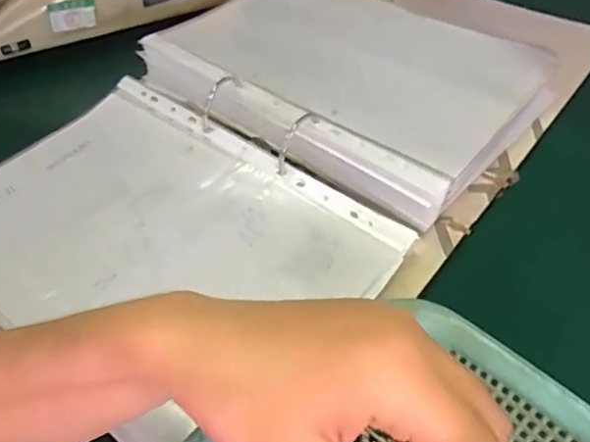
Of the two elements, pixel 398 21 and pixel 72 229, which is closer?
pixel 72 229

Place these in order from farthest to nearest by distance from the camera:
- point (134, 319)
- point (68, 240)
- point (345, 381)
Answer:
point (68, 240) > point (134, 319) > point (345, 381)

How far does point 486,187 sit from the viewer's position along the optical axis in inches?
19.58

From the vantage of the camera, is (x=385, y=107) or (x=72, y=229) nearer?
(x=72, y=229)

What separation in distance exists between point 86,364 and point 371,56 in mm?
411

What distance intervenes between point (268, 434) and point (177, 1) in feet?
1.738

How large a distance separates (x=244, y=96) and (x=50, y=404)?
0.313 meters

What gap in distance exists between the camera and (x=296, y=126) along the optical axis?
1.451 feet

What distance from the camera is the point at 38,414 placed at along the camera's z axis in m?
0.244

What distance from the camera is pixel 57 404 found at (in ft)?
0.781

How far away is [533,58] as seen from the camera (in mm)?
543

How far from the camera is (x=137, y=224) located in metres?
0.429

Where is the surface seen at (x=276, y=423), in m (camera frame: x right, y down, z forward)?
(-0.006, 0.065, 0.183)

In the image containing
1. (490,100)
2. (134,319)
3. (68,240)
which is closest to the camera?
(134,319)

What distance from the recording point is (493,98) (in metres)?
0.501

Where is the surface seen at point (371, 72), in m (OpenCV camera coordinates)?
(0.066, -0.133, 0.524)

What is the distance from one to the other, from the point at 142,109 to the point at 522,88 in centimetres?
32.5

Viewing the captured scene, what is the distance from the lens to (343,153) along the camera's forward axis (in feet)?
1.470

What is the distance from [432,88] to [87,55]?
347 millimetres

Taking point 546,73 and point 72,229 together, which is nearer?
point 72,229

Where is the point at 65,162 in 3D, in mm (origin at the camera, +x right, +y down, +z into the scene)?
(-193, -50, 459)

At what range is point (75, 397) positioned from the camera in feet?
0.767

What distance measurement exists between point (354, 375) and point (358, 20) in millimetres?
479
